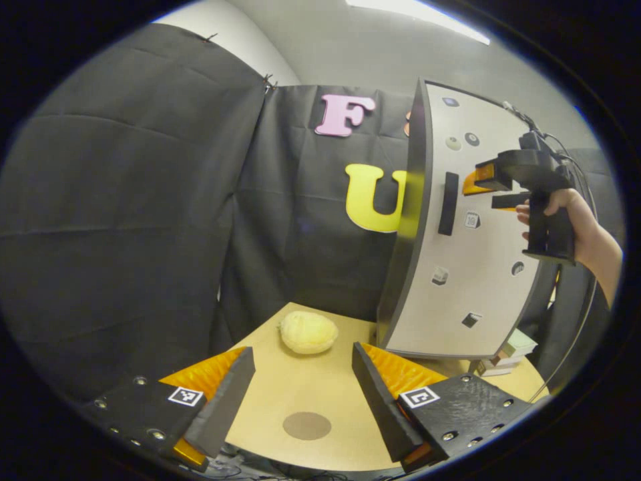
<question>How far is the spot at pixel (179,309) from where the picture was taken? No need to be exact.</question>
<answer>82cm</answer>
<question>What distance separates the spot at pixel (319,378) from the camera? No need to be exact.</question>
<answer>46cm</answer>
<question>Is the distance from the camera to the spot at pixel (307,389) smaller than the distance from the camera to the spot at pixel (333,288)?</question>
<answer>yes</answer>
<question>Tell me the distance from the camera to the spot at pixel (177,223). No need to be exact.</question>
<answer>79cm</answer>
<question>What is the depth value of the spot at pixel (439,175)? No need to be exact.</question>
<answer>39cm</answer>
